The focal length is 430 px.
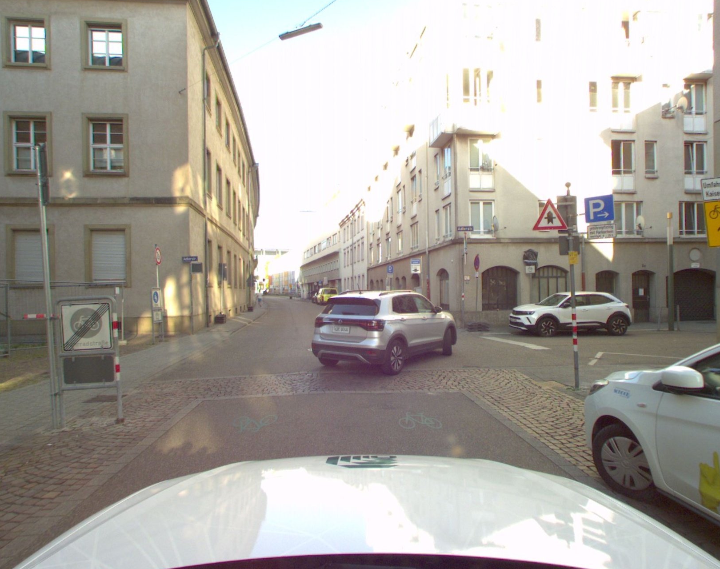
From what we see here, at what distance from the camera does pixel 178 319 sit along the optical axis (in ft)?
54.5

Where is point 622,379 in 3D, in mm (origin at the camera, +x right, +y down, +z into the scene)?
(2069, 741, 3419)

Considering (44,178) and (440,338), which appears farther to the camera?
(440,338)

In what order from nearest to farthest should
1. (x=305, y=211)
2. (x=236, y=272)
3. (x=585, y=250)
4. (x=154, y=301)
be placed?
1. (x=154, y=301)
2. (x=585, y=250)
3. (x=236, y=272)
4. (x=305, y=211)

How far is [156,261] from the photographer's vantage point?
1439 centimetres

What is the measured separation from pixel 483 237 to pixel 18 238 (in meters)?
18.2

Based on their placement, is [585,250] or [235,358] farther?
[585,250]

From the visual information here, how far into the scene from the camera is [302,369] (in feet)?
28.1

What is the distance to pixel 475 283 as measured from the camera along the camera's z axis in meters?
18.0

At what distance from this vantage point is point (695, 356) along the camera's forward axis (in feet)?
9.45

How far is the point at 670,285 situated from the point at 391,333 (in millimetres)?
14063

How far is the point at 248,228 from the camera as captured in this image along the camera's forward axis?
126 ft

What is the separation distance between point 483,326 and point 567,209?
21.0 feet

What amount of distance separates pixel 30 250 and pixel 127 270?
3688mm

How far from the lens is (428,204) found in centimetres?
2166

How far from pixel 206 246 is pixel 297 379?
1331 cm

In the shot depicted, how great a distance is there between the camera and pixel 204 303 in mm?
19072

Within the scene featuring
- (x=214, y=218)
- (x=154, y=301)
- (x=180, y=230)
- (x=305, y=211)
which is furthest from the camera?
(x=305, y=211)

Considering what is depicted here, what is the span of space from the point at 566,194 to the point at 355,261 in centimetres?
2945

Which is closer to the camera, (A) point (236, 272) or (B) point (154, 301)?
(B) point (154, 301)

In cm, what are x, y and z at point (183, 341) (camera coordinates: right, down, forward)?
(-602, 191, 1453)

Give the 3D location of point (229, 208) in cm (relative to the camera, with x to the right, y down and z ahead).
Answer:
(-809, -462, 2663)

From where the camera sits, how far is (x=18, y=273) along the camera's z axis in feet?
53.2
